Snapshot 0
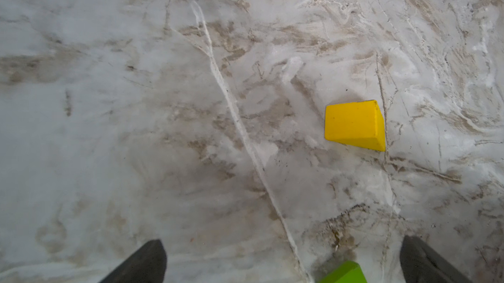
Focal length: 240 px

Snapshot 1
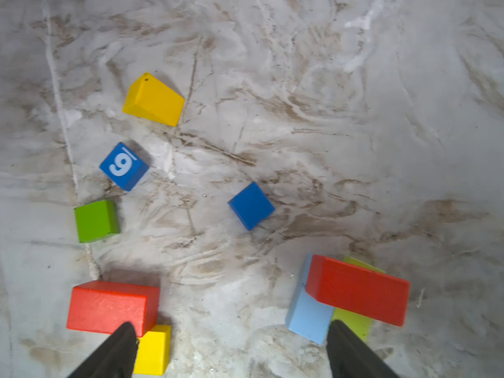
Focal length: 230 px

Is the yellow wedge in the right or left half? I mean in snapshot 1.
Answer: left
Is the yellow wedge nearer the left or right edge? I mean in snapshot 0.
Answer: right
